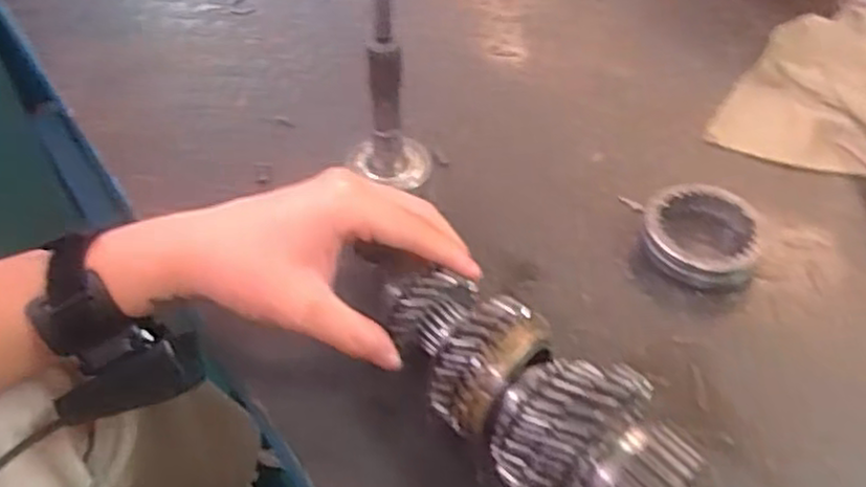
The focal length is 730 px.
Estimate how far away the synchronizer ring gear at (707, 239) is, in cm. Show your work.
Opposite edges: (641, 238), (759, 238)
True span ≈ 7.3 cm
Span in pixels = 759 − 641 = 118 px
Distance = focal length × true span ÷ span in pixels = 730 × 7.3 ÷ 118 = 45.2 cm
